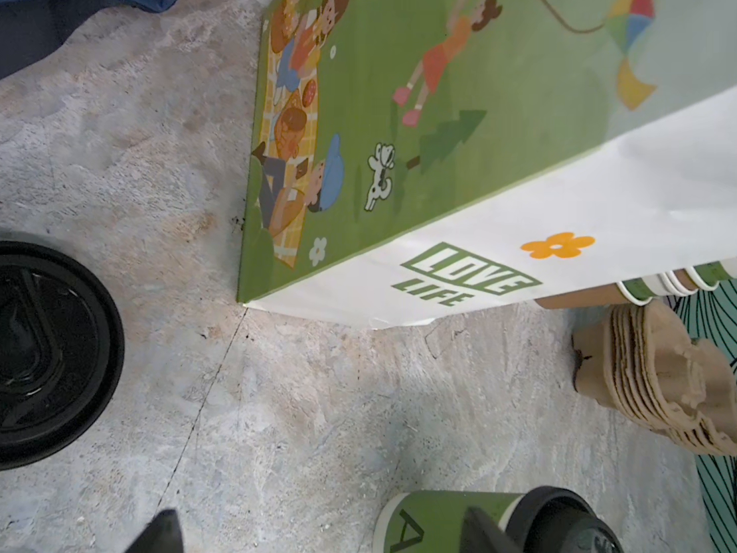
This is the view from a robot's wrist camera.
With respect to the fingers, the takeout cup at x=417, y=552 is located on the right.
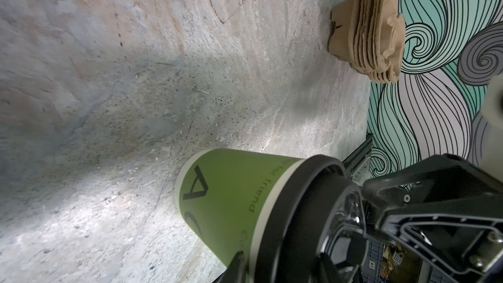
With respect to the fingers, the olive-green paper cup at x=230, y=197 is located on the left.
